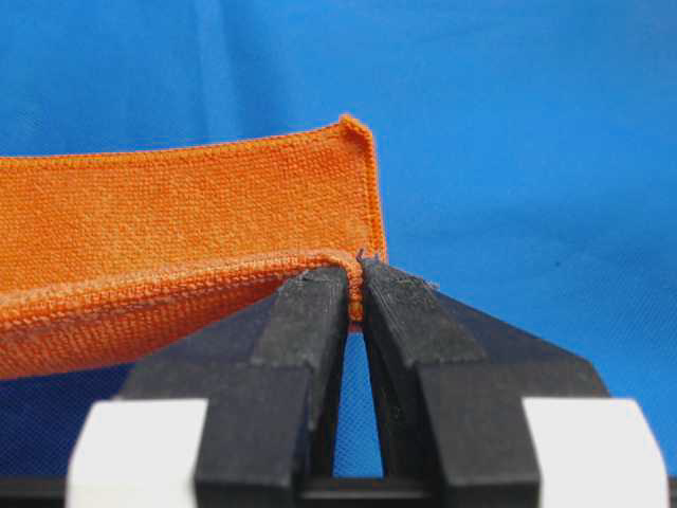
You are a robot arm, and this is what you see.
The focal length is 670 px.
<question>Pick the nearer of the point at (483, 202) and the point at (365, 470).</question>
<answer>The point at (365, 470), by the look of it.</answer>
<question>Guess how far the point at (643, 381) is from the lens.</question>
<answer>The point at (643, 381) sits about 9.1 in away.</answer>
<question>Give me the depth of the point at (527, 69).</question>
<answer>About 11.1 in.</answer>
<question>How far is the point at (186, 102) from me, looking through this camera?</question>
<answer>10.5 in, roughly.</answer>
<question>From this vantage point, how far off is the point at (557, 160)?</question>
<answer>Around 10.4 in.</answer>
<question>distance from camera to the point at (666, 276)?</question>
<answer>It's roughly 9.7 in from the lens.</answer>
